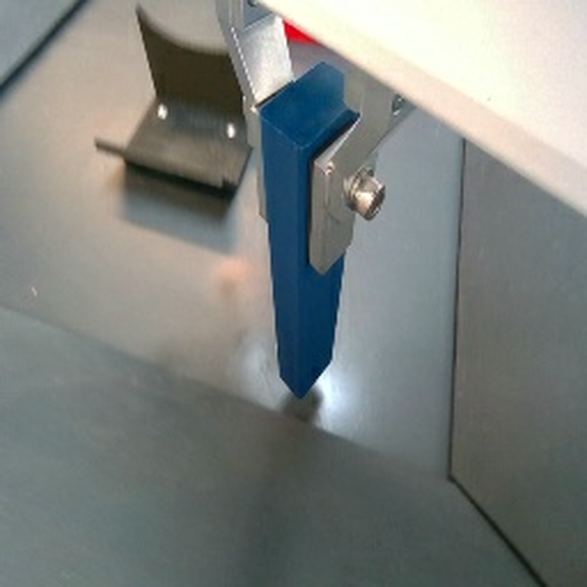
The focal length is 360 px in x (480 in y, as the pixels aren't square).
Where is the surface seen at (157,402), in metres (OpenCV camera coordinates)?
(-0.081, 0.051, 0.223)

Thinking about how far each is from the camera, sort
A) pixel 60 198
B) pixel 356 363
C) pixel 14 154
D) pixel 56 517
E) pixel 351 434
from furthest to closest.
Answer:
pixel 14 154 → pixel 60 198 → pixel 356 363 → pixel 351 434 → pixel 56 517

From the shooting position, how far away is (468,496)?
0.721 ft

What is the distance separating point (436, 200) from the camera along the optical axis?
34.1 centimetres

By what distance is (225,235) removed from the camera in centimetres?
32.1

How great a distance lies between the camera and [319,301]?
18.7cm

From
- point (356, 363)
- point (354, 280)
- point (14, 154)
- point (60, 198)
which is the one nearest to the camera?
point (356, 363)

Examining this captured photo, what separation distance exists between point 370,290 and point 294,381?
109 mm

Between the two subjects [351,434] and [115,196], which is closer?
[351,434]

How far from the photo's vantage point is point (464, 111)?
6.5cm

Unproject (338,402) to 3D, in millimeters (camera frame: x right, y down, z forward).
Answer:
(37, 60, 261)

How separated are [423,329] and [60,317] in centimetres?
29.1

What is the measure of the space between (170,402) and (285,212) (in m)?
0.137

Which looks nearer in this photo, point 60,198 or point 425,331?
point 425,331

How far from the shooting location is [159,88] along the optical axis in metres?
0.379

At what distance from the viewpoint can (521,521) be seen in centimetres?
19.3

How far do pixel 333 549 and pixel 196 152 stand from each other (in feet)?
0.954

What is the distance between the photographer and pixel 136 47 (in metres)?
0.435

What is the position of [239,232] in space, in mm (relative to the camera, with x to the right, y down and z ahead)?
(-42, -41, 322)

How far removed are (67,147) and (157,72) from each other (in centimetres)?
10.8

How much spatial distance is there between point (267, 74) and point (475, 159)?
0.952 ft

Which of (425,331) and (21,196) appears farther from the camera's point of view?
(21,196)

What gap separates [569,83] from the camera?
0.193 ft
